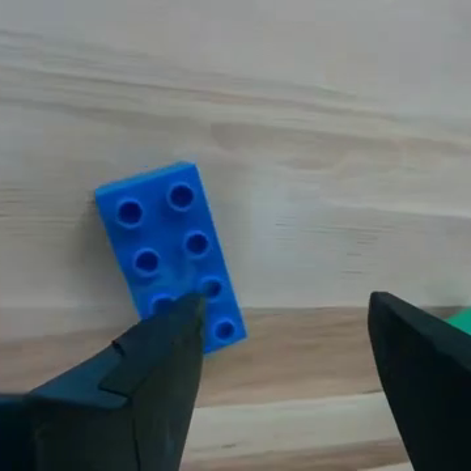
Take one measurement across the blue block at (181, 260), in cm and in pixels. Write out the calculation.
Real span ≈ 3.1 cm
Edges: (126, 277), (220, 249)
Apparent span = sqrt((220 - 126)^2 + (277 - 249)^2) = 98 px
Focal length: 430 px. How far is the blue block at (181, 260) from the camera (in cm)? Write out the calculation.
Depth = focal length * real span / apparent span = 430 * 3.1 / 98 = 13.6 cm
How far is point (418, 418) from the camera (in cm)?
8.2
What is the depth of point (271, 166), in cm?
16.3
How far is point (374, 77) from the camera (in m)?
0.168
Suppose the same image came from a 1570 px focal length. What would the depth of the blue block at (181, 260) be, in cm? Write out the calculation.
Depth = focal length * real span / apparent span = 1570 * 3.1 / 98 = 49.7 cm
